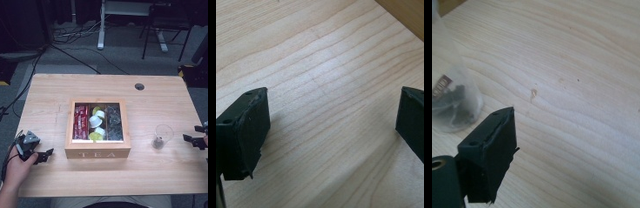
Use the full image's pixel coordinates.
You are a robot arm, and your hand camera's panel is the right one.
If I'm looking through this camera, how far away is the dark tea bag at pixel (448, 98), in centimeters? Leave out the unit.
15.6
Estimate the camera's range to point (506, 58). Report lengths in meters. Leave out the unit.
0.216
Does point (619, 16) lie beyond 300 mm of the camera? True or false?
false
